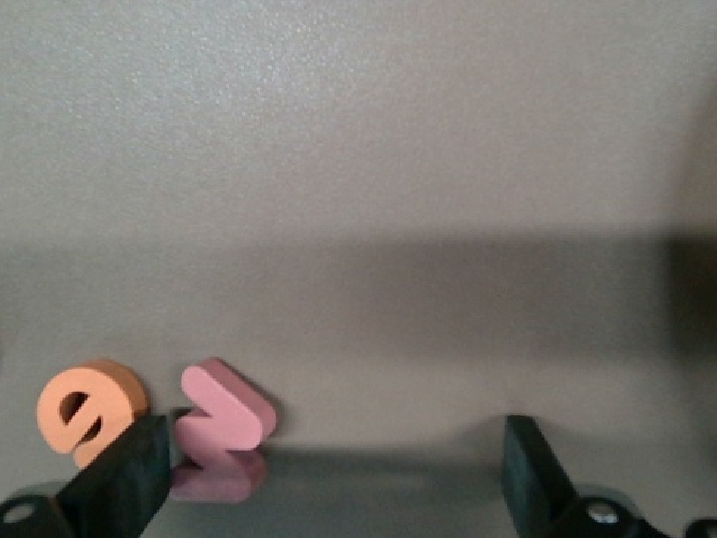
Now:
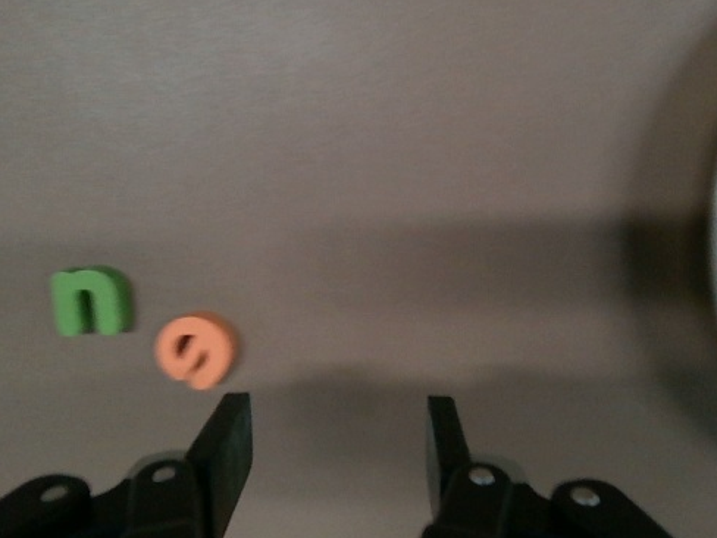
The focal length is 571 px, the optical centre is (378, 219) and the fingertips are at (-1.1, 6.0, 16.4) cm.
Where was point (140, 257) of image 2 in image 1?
[6, 282]
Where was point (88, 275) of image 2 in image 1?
out of view
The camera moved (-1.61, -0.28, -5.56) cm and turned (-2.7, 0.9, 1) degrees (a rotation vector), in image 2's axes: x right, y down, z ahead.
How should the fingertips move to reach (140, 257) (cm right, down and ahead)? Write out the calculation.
Same point in image 1: (6, 282)
Lens distortion: small
With the camera's turn undone = (6, 282) rotated by (2.7, -0.9, -1) degrees = (-4, 262)
Disparity in x = -4 - 140 = -144 px
Pixels from centre = -4 - 378 = -382 px
Depth = (focal length * move right - pixels from centre * move ahead) / disparity = (571 * (-1.61) - (-382) * (-5.56)) / (-144) = (-919.31 - 2123.92) / (-144) = -3043.23 / (-144) = 21.1 cm
Right of the camera = (x - centre x) * depth / focal length = (140 - 378) * 21.1 / 571 = -8.8 cm
Down from the camera = (y - centre y) * depth / focal length = (257 - 219) * 21.1 / 571 = 1.4 cm
Offset = (right, down, depth) - fingertips = (-8.8, 1.4, 21.1) - (-1.1, 6.0, 16.4) = (-7.7, -4.6, 4.7) cm
Between the fingers? no
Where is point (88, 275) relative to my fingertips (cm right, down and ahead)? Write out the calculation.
Same point in image 1: out of view, so can't triangulate
Estimated depth: about 19.8 cm
Right of the camera = (x - centre x) * depth / focal length = (88 - 378) * 19.8 / 571 = -10.1 cm
Down from the camera = (y - centre y) * depth / focal length = (275 - 219) * 19.8 / 571 = 1.9 cm
Offset = (right, down, depth) - fingertips = (-10.1, 1.9, 19.8) - (-1.1, 6.0, 16.4) = (-9.0, -4.1, 3.4) cm
Between the fingers? no
